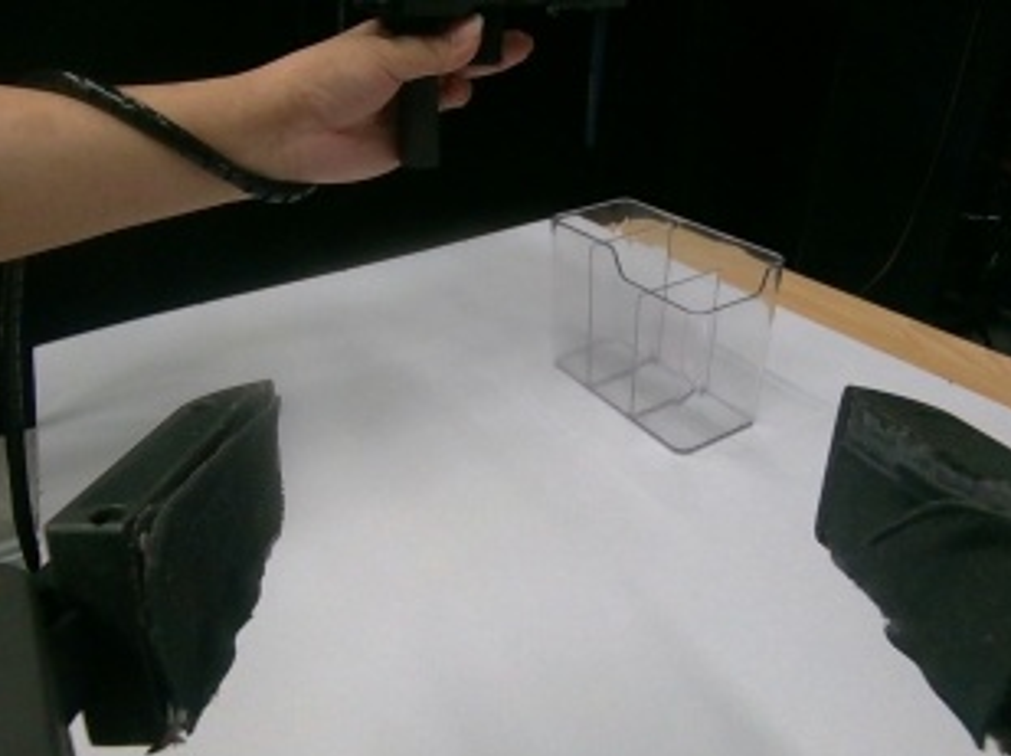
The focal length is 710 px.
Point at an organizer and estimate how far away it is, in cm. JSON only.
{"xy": [669, 322], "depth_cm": 35.8}
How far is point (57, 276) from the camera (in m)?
1.168
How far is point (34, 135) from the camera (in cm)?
32.0
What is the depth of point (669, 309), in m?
0.354
